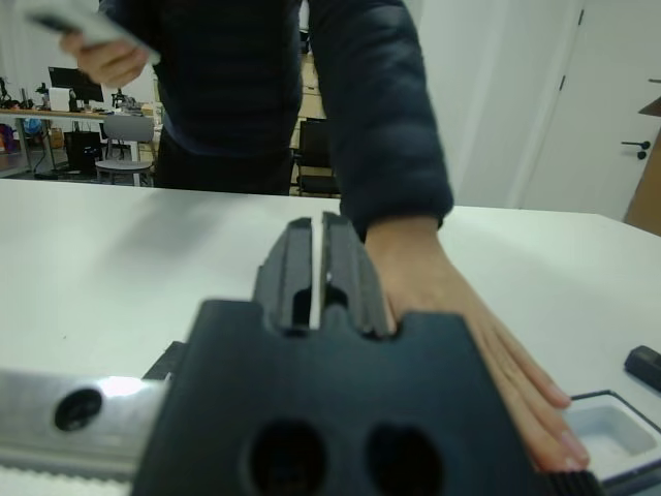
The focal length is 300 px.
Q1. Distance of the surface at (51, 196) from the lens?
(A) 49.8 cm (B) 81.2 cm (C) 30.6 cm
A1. A

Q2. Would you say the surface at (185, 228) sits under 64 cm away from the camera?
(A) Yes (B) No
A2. A

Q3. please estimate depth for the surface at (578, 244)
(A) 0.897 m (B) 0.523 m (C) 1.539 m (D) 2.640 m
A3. B

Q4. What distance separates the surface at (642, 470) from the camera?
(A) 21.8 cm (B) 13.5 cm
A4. B

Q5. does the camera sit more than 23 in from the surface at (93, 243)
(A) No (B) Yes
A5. A

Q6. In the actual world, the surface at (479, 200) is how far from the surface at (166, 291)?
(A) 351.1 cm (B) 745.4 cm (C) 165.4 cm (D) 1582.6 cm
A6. A

